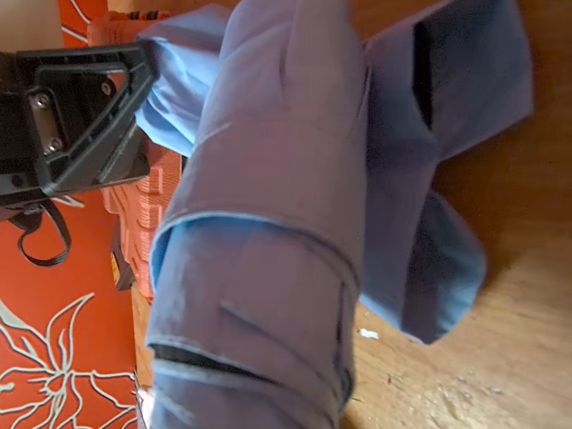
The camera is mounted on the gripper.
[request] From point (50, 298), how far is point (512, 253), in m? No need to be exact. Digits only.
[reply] 0.73
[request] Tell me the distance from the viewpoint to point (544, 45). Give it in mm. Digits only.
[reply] 106
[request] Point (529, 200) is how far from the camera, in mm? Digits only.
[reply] 110
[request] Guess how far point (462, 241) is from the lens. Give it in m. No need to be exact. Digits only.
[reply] 0.12
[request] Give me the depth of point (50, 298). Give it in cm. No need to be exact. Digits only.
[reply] 63
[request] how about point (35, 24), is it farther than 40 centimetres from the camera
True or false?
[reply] False.
